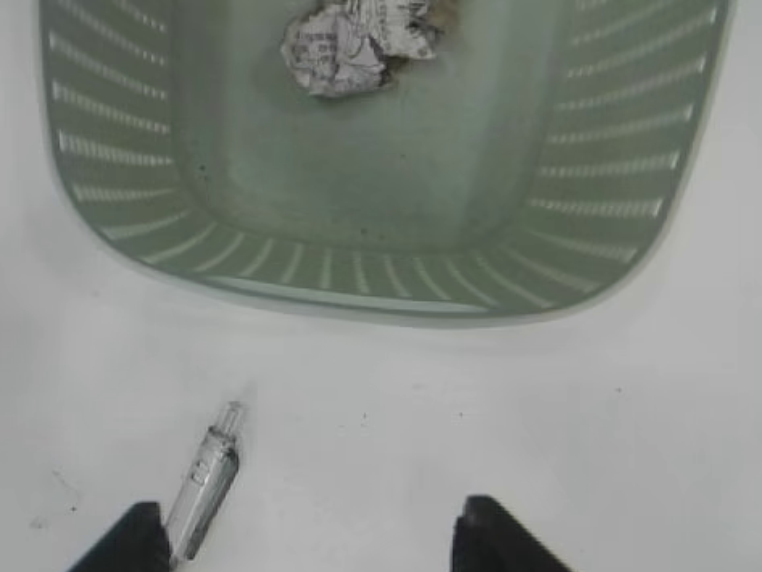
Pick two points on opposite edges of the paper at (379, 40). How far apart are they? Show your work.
True size ≈ 4.7 cm
Edge pixels: (285, 59), (436, 29)
Size in the image = √((436 − 285)² + (59 − 29)²) = 154 px
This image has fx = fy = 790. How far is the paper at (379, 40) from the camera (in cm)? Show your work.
Depth = focal length × true size ÷ size in the image = 790 × 4.7 ÷ 154 = 24.1 cm
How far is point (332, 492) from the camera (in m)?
0.29
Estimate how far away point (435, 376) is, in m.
0.28
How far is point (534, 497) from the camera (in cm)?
28.5
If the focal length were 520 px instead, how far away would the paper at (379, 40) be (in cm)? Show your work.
Depth = focal length × true size ÷ size in the image = 520 × 4.7 ÷ 154 = 15.9 cm
